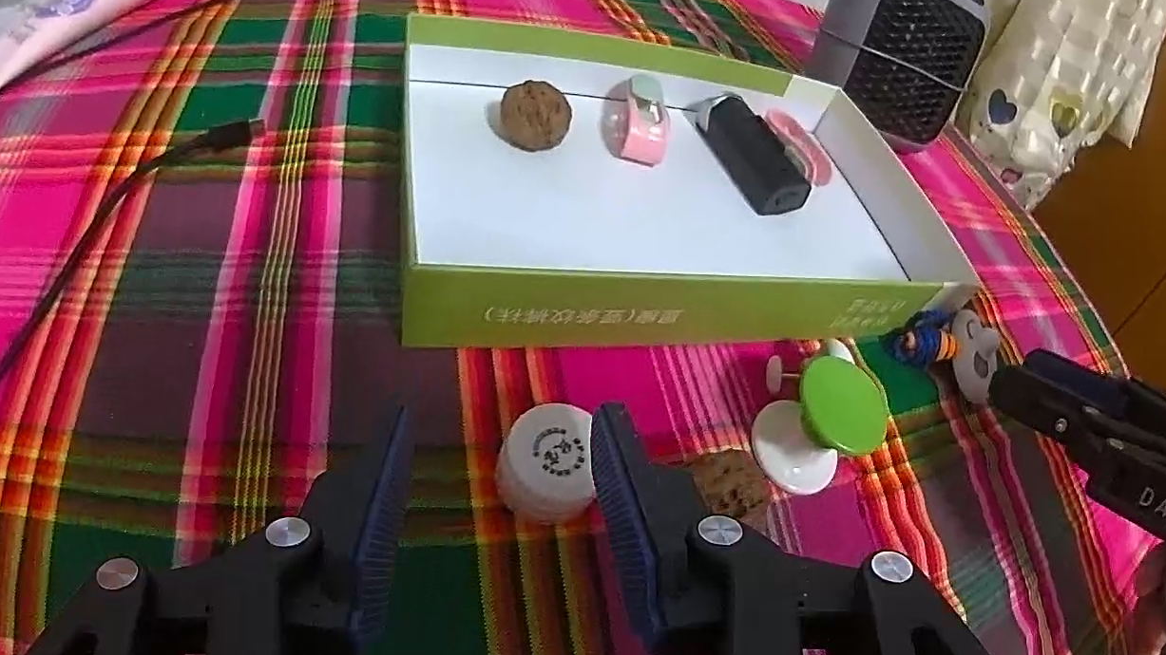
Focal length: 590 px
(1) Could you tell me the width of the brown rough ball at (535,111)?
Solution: 1.1 inches.
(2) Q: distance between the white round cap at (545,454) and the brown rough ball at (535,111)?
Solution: 5.5 inches.
